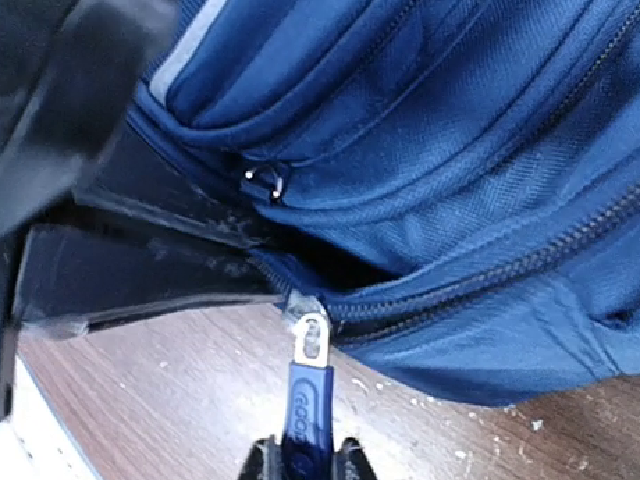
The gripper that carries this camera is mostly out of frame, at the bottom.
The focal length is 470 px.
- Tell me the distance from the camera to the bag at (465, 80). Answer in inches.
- I'd estimate 3.8 inches.
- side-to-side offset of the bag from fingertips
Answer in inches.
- About 1.4 inches right, I think.
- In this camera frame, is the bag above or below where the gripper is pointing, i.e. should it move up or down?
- It's up.
